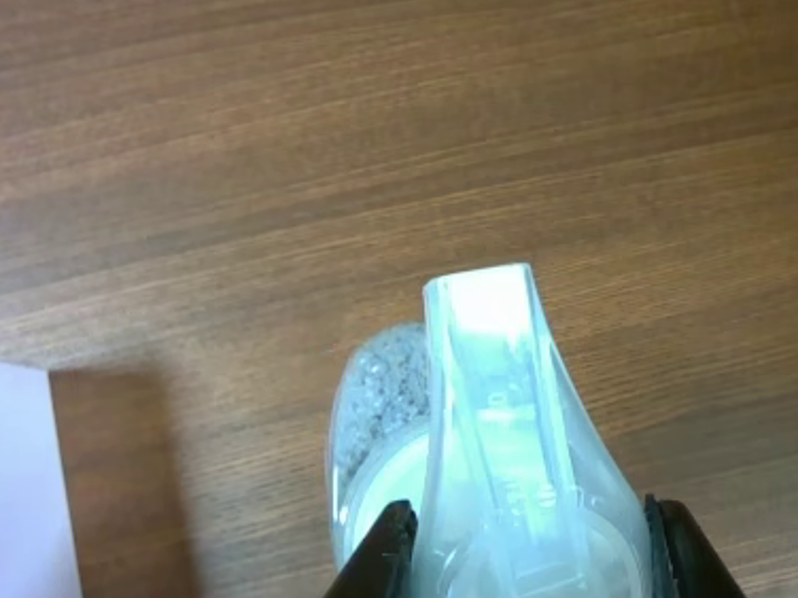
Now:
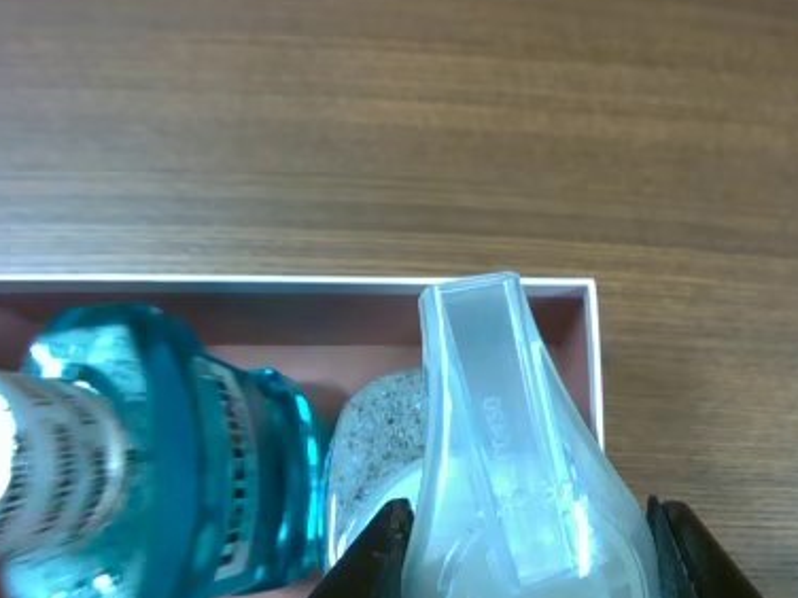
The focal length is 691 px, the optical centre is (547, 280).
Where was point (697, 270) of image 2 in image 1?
[156, 275]
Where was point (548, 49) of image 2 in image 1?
[8, 125]
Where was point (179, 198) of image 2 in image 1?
out of view
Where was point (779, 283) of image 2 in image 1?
[228, 264]
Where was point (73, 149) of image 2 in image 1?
out of view
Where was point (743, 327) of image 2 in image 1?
[200, 310]
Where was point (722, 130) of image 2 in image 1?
[168, 148]
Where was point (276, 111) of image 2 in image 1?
out of view
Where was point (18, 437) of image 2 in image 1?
out of view
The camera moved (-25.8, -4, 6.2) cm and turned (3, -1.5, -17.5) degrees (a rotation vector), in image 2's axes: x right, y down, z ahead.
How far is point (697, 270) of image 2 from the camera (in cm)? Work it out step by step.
Match in image 1: (156, 275)
Lens distortion: small
With the camera's turn undone = (156, 275) rotated by (-3, 1.5, 17.5) degrees = (194, 198)
Disparity in x = 194 - 697 = -503 px
Pixels from centre = 194 - 547 = -353 px
Depth = (focal length × move right - pixels from centre × move ahead) / disparity = (691 × (-25.8) - (-353) × 6.2) / (-503) = (-17827.8 - (-2188.6)) / (-503) = -15639.2 / (-503) = 31.1 cm
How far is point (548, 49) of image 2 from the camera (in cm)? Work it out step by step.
Match in image 1: (8, 125)
Lens distortion: small
With the camera's turn undone = (8, 125) rotated by (-3, 1.5, 17.5) degrees = (108, 18)
Disparity in x = 108 - 548 = -440 px
Pixels from centre = 108 - 547 = -439 px
Depth = (focal length × move right - pixels from centre × move ahead) / disparity = (691 × (-25.8) - (-439) × 6.2) / (-440) = (-17827.8 - (-2721.8)) / (-440) = -15106 / (-440) = 34.3 cm
